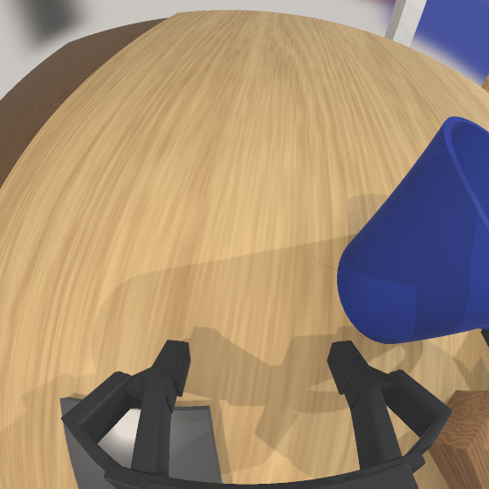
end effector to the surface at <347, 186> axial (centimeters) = 9
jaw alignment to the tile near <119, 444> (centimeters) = 7 to the left, 4 down
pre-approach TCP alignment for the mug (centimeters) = 5 to the right, 6 up
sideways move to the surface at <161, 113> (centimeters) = 9 to the left
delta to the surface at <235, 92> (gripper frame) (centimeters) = 2 to the left, 16 up, 17 forward
